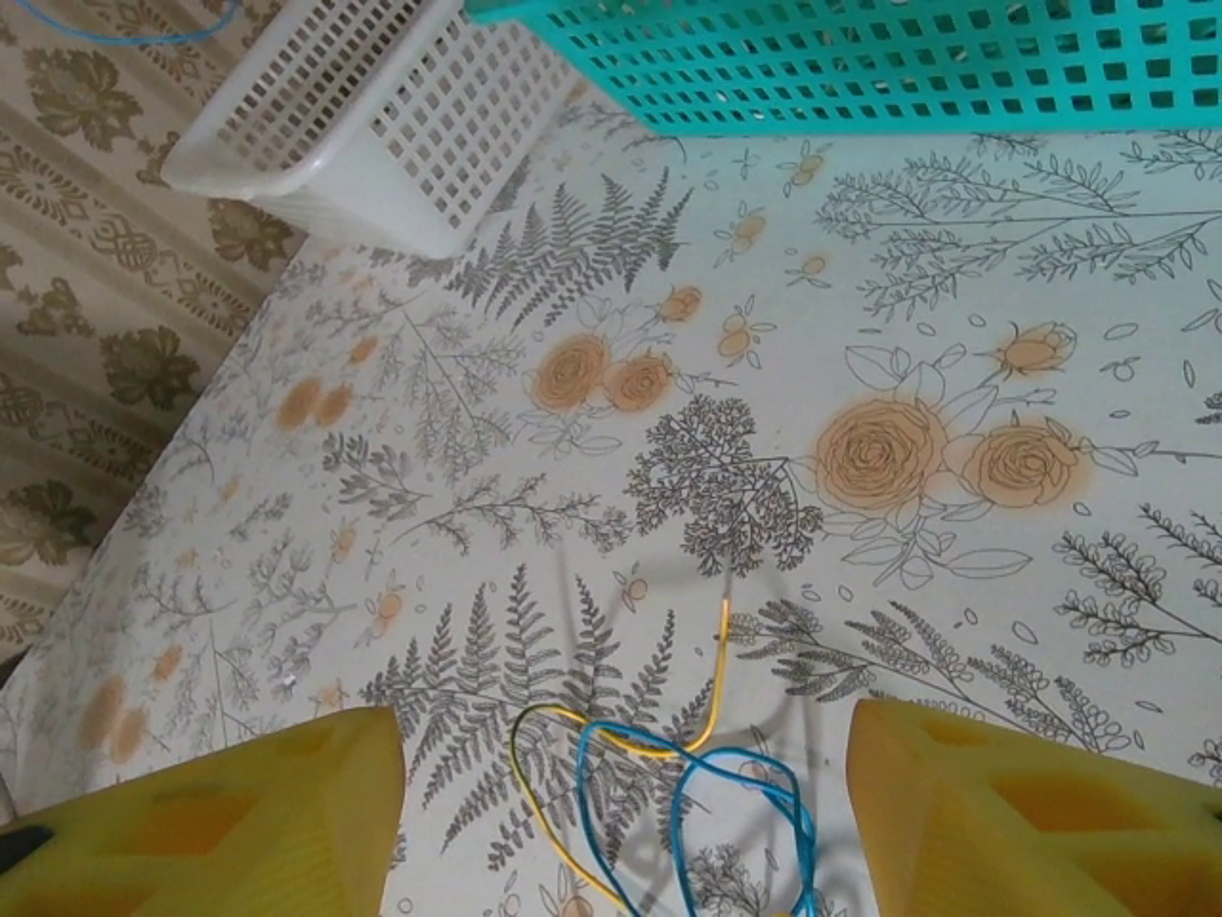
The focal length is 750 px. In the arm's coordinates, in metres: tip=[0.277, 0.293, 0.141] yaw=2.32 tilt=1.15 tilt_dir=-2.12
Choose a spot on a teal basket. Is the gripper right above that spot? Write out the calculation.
Teal basket: at (860, 58)
Where the gripper would land: (898, 862)
Gap right in the image ≈ 0.059 m (measured in the arm's xy plane; from this camera angle, the point appears left of the landing spot)
Gap up in the image ≈ 0.234 m
Image right, in the arm's axes = (cos(yaw), sin(yaw)) = (cos(2.32), sin(2.32)) = (-0.681, 0.732)
Image up, in the arm's axes = (-sin(yaw), cos(yaw)) = (-0.732, -0.681)
Move = gap right · image right + gap up · image up = 0.059 · (-0.681, 0.732) + 0.234 · (-0.732, -0.681) = (-0.211, -0.116) m
Target = tip + move = (0.277, 0.293) + (-0.211, -0.116) = (0.066, 0.177) m
Distance to move = √((-0.211)² + (-0.116)²) = 0.241 m
Lined up (within 0.02 m)? 0.241 ≥ 0.02, so no
